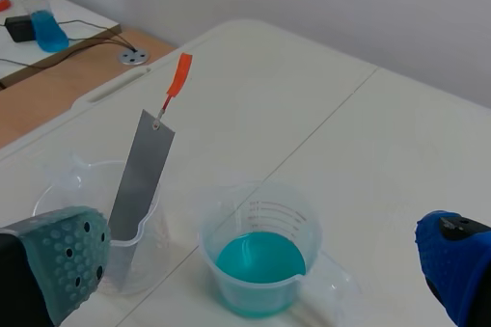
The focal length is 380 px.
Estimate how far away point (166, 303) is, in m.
0.340
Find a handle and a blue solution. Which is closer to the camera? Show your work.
Handle: at (122, 81), depth ≈ 53.7 cm
Blue solution: at (51, 38), depth ≈ 90.1 cm
Comparison: 53.7 < 90.1
Closer: handle
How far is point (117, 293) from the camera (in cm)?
33.9
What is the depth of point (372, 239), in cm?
40.3
